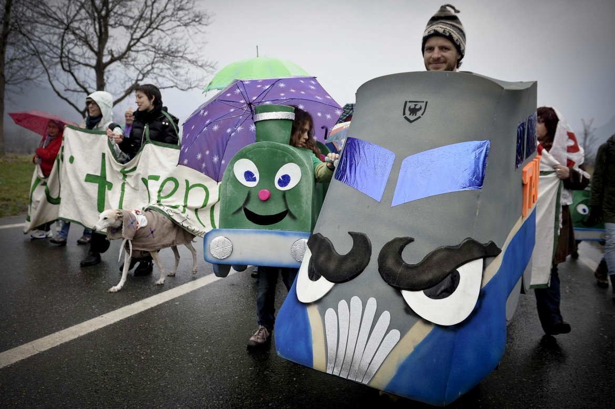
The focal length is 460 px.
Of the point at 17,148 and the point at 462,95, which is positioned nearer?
the point at 462,95

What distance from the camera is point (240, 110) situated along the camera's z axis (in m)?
4.14

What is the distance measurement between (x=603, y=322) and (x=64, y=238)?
684 cm

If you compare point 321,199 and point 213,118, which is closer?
point 321,199

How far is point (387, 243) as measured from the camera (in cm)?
210

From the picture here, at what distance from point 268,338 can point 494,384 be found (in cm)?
159

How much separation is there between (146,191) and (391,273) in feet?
15.5

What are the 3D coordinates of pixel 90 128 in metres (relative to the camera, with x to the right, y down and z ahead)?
(-3.15, -1.11, 6.68)

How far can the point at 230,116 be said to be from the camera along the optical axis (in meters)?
4.15

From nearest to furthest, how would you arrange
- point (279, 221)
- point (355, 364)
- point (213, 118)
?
point (355, 364) < point (279, 221) < point (213, 118)

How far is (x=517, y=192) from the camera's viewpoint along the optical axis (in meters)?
2.42

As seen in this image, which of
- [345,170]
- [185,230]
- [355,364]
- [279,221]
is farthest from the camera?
[185,230]

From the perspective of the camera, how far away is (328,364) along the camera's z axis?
2043 mm

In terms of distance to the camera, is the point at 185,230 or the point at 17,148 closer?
the point at 185,230

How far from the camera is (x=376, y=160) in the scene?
2.30m

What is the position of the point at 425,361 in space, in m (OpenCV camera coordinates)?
(0.49, 0.65, 1.89)

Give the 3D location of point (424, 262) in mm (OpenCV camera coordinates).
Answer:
(513, 253, 2014)

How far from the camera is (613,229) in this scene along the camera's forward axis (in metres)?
4.80

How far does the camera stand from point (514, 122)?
2.33 m

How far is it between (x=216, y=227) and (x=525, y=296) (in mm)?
3756

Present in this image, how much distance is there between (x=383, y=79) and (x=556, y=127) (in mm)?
2164

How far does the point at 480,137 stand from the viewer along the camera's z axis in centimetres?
216

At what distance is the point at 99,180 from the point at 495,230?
5.66 meters
